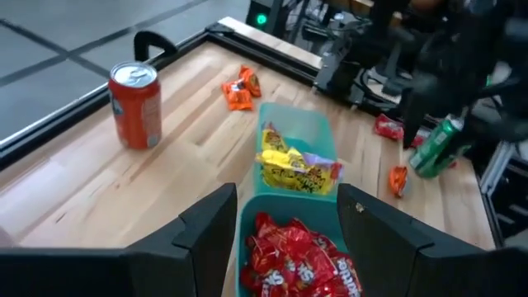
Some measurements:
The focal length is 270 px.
1. How long is the red can from one end to the other, in centimeters? Answer in a sentence.
The longest visible dimension of the red can is 12.7 centimetres.
2. Is the red can nearer the camera than the black frame rail, or is it the reverse? Answer in a sentence.
Between the black frame rail and the red can, the nearer to the camera turns out to be the red can.
